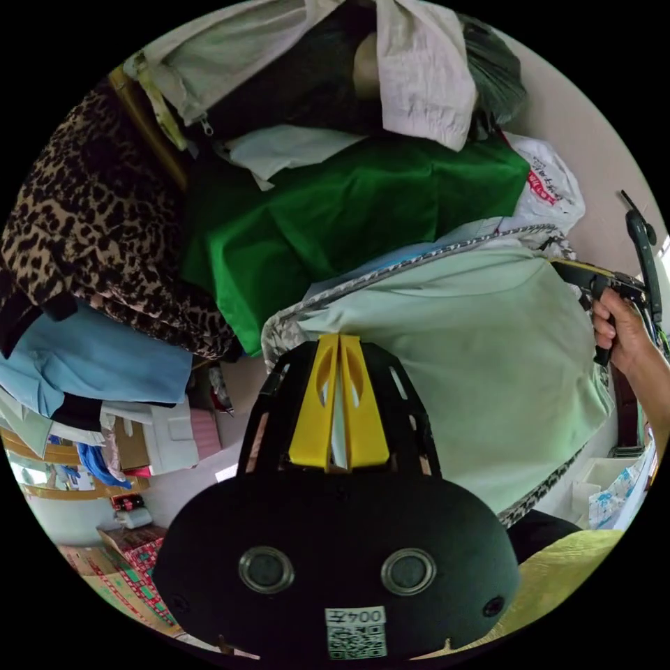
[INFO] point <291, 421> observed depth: 7.1 cm
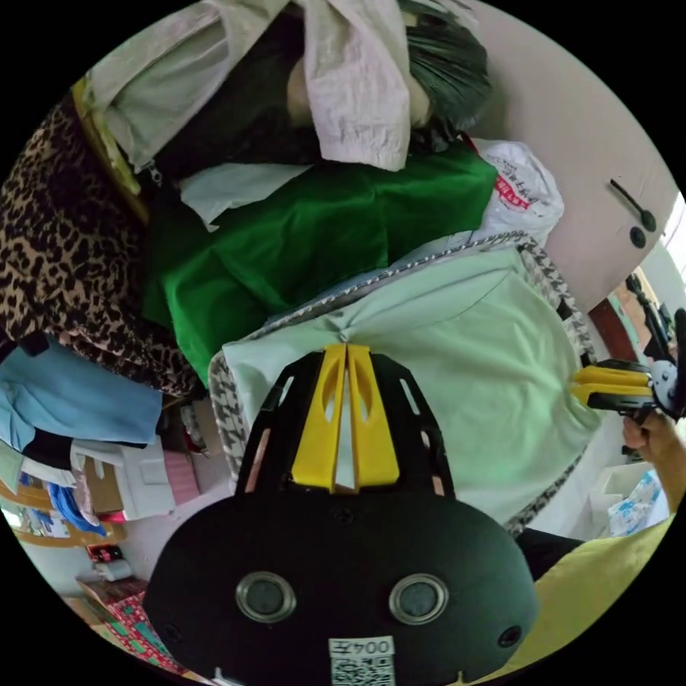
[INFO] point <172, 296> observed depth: 24.2 cm
